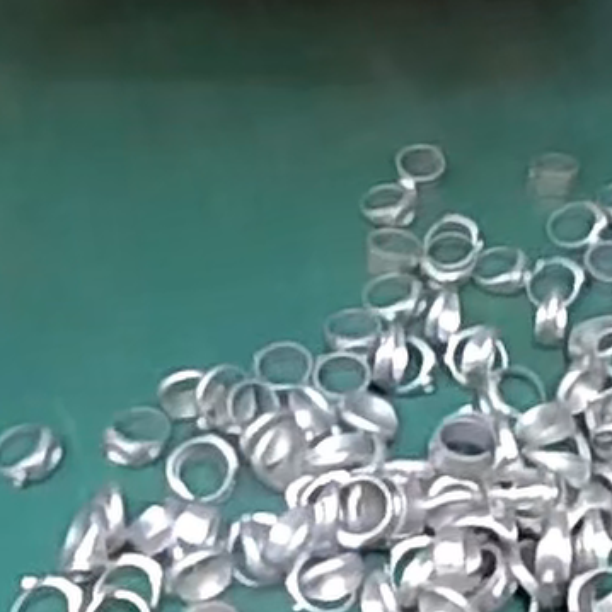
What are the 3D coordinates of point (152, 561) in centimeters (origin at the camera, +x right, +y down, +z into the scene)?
(-4.7, 7.9, 39.3)

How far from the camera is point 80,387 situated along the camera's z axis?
0.448 meters

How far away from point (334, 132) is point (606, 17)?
14.6cm

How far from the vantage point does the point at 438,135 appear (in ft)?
1.686

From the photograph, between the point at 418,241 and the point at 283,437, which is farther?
the point at 418,241

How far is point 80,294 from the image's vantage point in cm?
47.4

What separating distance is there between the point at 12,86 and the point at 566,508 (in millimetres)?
308

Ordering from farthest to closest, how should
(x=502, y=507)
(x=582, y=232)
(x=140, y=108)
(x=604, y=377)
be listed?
(x=140, y=108)
(x=582, y=232)
(x=604, y=377)
(x=502, y=507)

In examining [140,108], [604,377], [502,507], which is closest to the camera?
[502,507]

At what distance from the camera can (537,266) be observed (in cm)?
47.0

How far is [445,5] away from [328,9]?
0.055 metres

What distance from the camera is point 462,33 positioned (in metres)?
0.556

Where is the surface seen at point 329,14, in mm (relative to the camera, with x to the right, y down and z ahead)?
(11, -134, 574)

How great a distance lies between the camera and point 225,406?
1.396 feet

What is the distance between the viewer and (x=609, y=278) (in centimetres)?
46.2

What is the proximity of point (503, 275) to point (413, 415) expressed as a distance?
70 millimetres

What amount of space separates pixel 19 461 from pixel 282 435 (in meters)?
0.087

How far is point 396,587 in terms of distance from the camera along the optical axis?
38.6 centimetres

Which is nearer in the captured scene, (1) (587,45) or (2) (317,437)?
(2) (317,437)

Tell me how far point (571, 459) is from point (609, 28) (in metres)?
0.243

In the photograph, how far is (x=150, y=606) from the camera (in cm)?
38.6

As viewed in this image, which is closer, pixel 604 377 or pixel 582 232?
pixel 604 377

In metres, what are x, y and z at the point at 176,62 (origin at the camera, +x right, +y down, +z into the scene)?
(-0.057, -0.108, 0.558)
